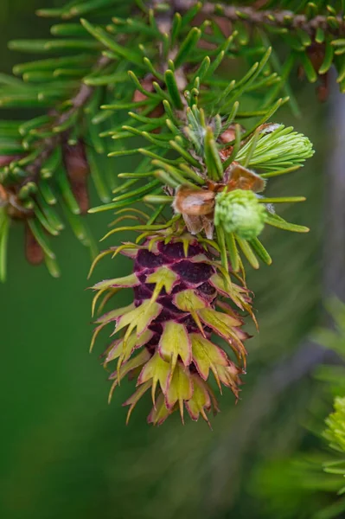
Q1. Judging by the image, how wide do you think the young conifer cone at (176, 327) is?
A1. I'd say 3.4 centimeters.

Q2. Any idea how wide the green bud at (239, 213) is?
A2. The green bud at (239, 213): about 1.2 centimeters.

